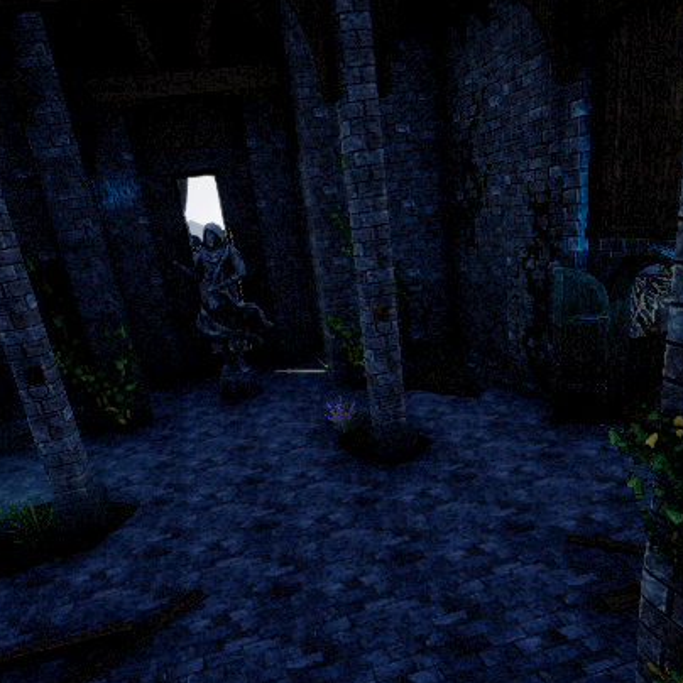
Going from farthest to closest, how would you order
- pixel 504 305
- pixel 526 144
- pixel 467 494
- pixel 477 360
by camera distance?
pixel 477 360
pixel 504 305
pixel 526 144
pixel 467 494

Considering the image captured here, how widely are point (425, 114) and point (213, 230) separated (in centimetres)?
537

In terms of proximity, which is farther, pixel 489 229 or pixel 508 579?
pixel 489 229

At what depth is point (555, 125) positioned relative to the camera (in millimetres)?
9400

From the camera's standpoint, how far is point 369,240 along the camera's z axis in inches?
318

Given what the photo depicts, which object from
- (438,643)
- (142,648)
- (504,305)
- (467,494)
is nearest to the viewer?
(438,643)

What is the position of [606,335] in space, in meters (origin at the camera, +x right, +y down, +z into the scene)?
(4.22, -0.04, 8.89)

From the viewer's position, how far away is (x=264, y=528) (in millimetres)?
7180

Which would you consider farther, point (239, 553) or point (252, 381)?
point (252, 381)

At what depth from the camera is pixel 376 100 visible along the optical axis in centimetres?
778

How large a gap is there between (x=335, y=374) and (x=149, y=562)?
7.12 meters

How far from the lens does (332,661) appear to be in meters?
4.71

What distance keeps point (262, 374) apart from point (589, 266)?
896cm

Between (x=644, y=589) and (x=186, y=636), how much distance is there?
4.35 m

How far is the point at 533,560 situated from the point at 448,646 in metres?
1.65

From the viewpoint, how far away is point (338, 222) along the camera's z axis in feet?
40.8

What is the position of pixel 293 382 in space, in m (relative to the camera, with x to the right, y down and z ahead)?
(-1.26, 1.14, 14.01)

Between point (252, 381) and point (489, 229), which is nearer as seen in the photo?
point (489, 229)

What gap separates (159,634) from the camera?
5.32 m

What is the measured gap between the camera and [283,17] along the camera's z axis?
1188 centimetres

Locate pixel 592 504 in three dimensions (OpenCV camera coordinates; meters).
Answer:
(3.23, 2.12, 6.84)

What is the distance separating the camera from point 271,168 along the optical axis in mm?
14811

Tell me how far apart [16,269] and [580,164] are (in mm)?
8187
